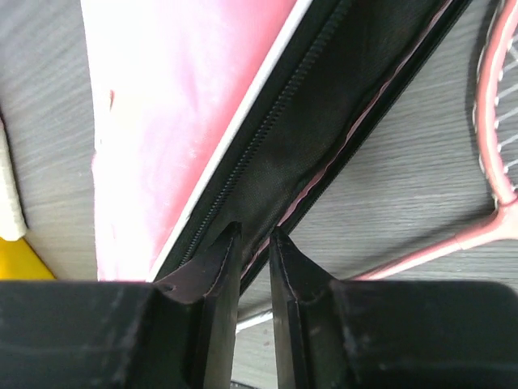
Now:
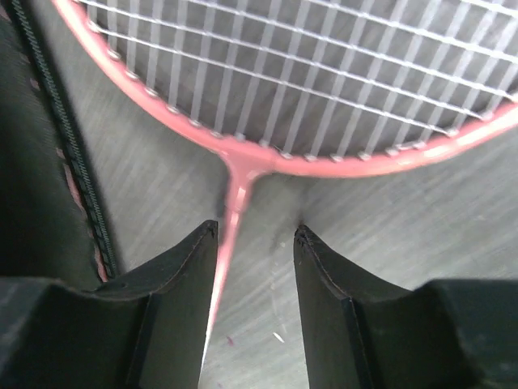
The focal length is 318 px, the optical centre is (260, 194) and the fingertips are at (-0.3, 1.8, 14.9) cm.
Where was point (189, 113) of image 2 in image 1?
[509, 160]
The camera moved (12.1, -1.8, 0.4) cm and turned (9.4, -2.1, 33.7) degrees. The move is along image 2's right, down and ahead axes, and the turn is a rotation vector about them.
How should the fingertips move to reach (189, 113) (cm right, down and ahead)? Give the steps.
Same point in image 1: (509, 160)
Lens distortion: small
Corrected for the turn = (509, 160) rotated by (-9.4, 2.1, -33.7) degrees = (471, 75)
Disparity in x = 471 - 189 = 282 px
Pixels from centre = 471 - 260 = 211 px
Depth = (focal length * move right - pixels from centre * move ahead) / disparity = (318 * 12.1 - 211 * 0.4) / 282 = (3847.8 - 84.4) / 282 = 3763.4 / 282 = 13.3 cm
Right of the camera = (x - centre x) * depth / focal length = (189 - 260) * 13.3 / 318 = -3.0 cm
Down from the camera = (y - centre y) * depth / focal length = (113 - 194) * 13.3 / 318 = -3.4 cm
Offset = (right, down, depth) - fingertips = (-3.0, -3.4, 13.3) - (-0.3, 1.8, 14.9) = (-2.7, -5.2, -1.6) cm
Would closing now pinch that exact spot? no
